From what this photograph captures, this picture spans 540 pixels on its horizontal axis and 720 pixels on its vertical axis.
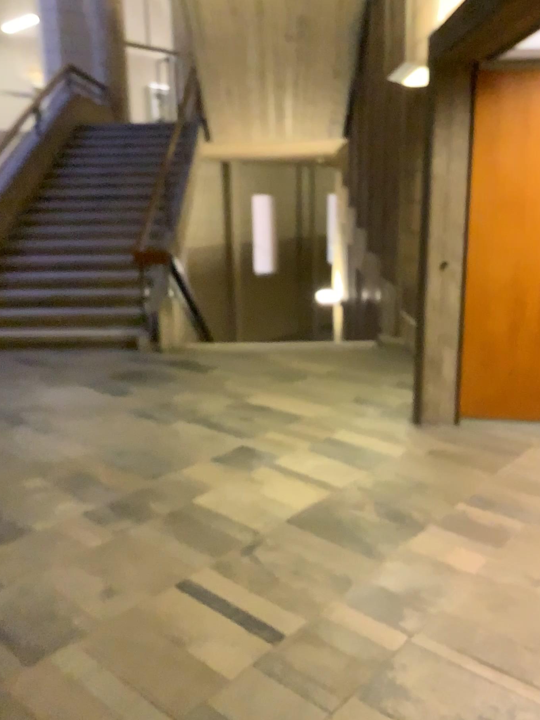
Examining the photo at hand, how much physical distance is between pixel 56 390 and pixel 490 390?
3.04 meters

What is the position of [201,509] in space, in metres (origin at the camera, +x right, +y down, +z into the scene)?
(-0.31, 0.68, 2.94)

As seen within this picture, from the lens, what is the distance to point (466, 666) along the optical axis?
6.40ft

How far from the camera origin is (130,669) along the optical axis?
1.94 meters

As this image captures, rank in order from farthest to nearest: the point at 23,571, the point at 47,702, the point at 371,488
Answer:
the point at 371,488
the point at 23,571
the point at 47,702

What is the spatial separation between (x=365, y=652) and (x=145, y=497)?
1387mm

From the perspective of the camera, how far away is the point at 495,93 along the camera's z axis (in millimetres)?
3484

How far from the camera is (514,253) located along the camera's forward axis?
3655 mm

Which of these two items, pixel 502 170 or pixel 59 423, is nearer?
pixel 502 170

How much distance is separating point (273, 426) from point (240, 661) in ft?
6.82

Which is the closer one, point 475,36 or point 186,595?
point 186,595

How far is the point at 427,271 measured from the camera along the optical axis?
379 cm

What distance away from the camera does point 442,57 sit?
3203 mm

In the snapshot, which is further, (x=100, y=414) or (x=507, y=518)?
(x=100, y=414)

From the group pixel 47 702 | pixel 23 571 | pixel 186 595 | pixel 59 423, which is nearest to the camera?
pixel 47 702

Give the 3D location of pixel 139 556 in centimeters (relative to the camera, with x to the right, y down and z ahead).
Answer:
(-51, 78, 256)

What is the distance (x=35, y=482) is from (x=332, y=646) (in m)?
1.84

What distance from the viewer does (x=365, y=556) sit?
99.8 inches

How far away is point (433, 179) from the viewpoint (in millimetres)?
3648

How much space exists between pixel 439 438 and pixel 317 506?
3.73 feet

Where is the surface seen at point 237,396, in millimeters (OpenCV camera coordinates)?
(-233, 261, 4629)

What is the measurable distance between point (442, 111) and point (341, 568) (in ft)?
8.24

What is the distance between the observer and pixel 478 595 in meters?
2.28
